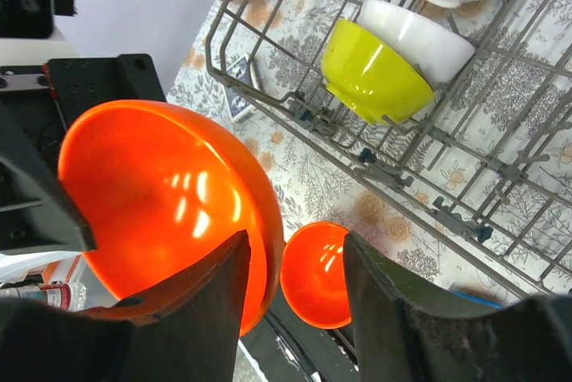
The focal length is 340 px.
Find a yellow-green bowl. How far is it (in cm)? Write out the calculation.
Position in the image: (374, 81)
Opposite edges: (328, 44), (414, 113)
Size in the image = √((414 − 328)² + (113 − 44)²) = 110 px
True size ≈ 9.6 cm
Depth = focal length × true size ÷ size in the image = 340 × 9.6 ÷ 110 = 29.7 cm
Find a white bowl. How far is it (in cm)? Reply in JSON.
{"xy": [430, 47], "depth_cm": 27.1}
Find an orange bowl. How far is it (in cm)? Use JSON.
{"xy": [166, 183], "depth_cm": 18.3}
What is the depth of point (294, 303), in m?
0.382
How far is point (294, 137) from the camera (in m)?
0.477
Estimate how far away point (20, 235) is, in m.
0.181
